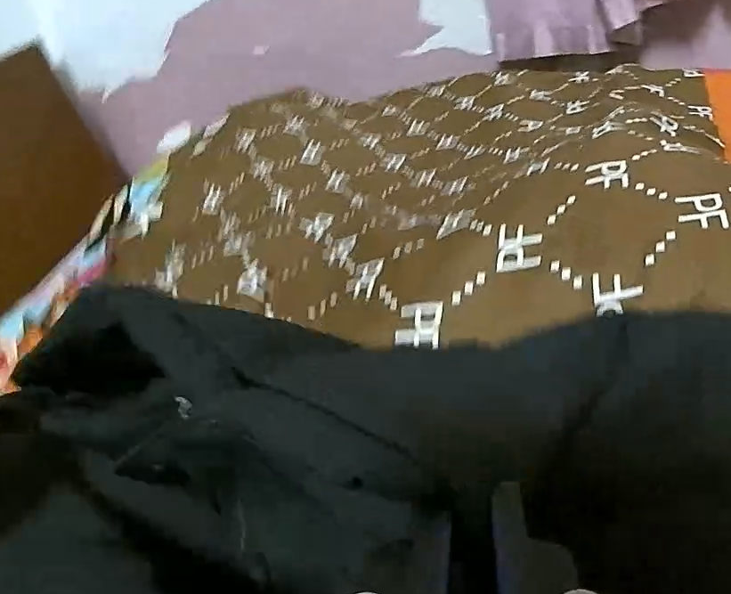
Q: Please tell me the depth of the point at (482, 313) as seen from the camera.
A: 28.5 cm
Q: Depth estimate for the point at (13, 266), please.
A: 99.1 cm
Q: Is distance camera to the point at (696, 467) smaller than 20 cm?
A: Yep
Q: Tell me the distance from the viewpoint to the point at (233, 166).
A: 68.2 cm
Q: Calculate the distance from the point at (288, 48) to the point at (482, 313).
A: 86.6 cm
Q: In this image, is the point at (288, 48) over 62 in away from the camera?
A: Nope
